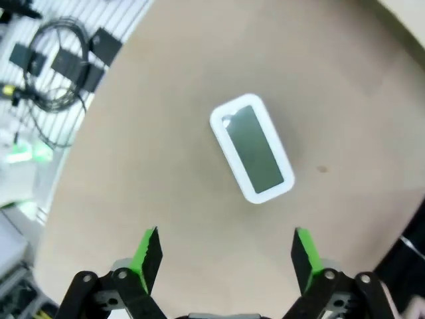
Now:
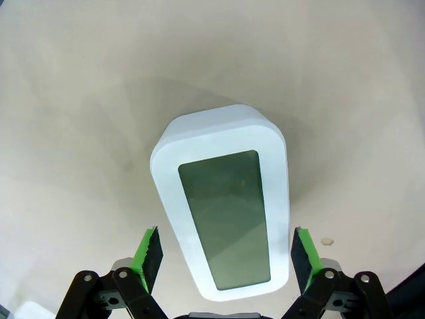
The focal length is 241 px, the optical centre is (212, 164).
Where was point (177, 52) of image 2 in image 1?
[211, 82]
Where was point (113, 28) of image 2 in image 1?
[180, 76]
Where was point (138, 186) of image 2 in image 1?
[203, 151]
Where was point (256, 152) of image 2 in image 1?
[252, 108]
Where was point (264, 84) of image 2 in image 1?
[252, 86]
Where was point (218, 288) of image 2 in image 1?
[256, 192]
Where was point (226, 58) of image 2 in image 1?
[232, 80]
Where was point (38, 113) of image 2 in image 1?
[143, 123]
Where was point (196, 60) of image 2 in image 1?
[220, 83]
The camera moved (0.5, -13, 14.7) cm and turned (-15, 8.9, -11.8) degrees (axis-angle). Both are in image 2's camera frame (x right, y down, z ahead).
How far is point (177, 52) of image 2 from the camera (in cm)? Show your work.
In image 1: (211, 82)
Lens distortion: too large to triangulate
Depth ≈ 13.5 cm
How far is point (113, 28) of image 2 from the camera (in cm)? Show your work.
In image 1: (180, 76)
Lens distortion: too large to triangulate
Depth ≈ 12.5 cm
